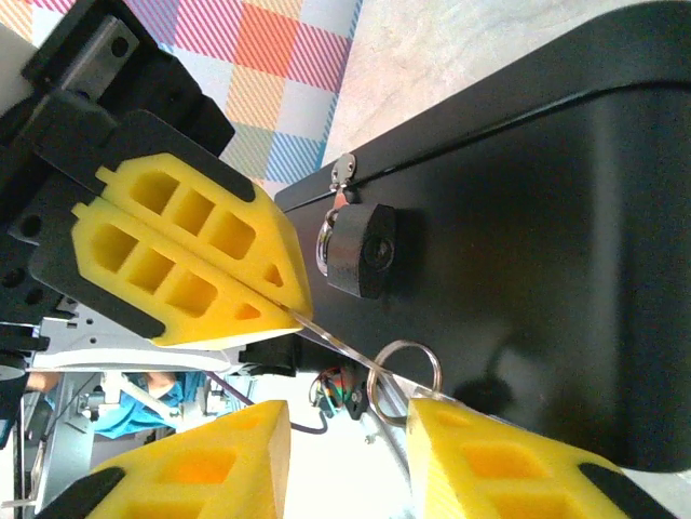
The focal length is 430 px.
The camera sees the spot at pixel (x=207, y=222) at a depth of 4.4 in.
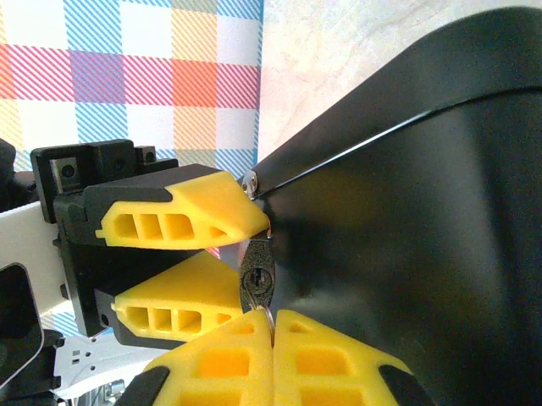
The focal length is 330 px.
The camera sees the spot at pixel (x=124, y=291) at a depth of 5.8 in.
